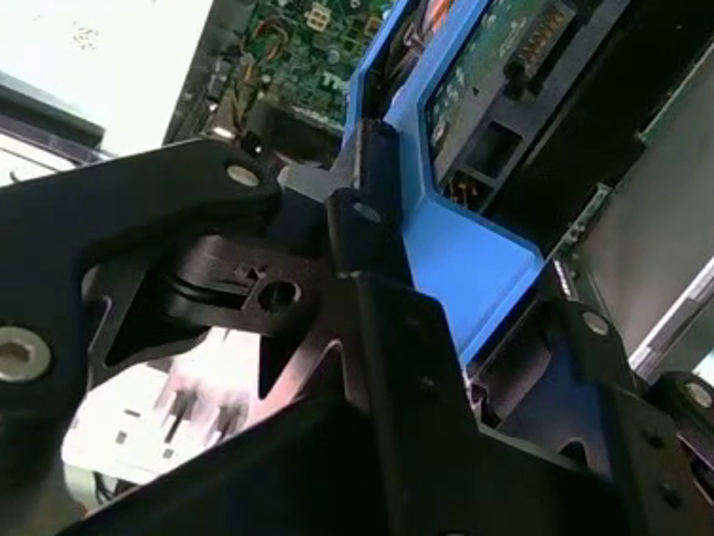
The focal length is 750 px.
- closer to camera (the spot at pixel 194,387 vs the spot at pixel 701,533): The spot at pixel 701,533
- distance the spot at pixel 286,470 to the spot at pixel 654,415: 5.5 cm
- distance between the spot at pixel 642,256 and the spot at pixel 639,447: 32.6 cm
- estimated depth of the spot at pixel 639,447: 9.2 cm
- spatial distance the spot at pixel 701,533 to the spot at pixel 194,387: 52.6 cm
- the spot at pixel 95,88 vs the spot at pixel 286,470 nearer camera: The spot at pixel 286,470
